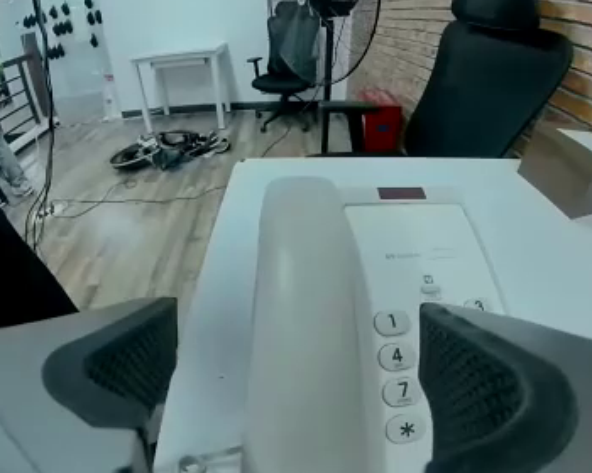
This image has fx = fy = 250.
(1) how far the spot at pixel 117,250 from the spot at pixel 92,142
1) 5.9 feet
2) 9.2 feet
3) 3.9 feet
Solution: 1)
(2) how far the spot at pixel 183,161 from the spot at pixel 120,254
1) 4.7 feet
2) 3.0 feet
3) 7.5 feet
4) 1.9 feet
Solution: 2)
(3) how far the spot at pixel 230,108 from the spot at pixel 217,173
1) 1.7 feet
2) 4.4 feet
3) 2.8 feet
4) 7.1 feet
Solution: 2)
